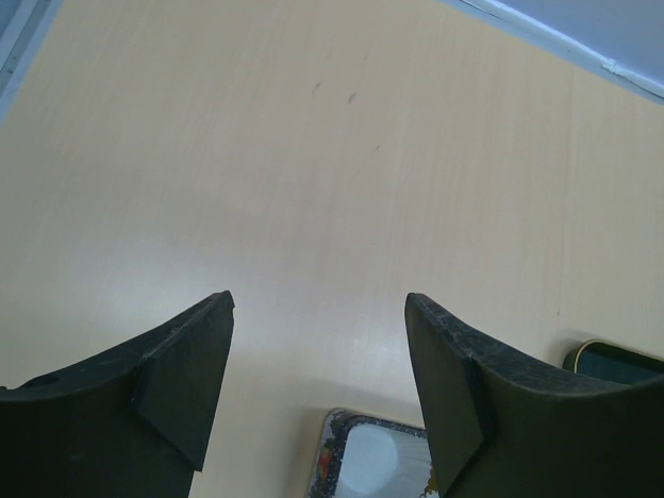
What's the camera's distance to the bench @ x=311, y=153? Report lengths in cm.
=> About 36.9 centimeters from the camera.
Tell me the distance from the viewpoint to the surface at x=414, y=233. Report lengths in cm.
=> It's roughly 37.9 centimeters from the lens.
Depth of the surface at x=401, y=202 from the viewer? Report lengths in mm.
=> 382 millimeters from the camera.
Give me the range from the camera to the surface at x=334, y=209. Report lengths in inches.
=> Estimated at 14.3 inches.
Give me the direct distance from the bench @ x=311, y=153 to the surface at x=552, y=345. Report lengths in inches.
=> I get 11.4 inches.
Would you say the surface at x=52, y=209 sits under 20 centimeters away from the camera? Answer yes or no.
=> no
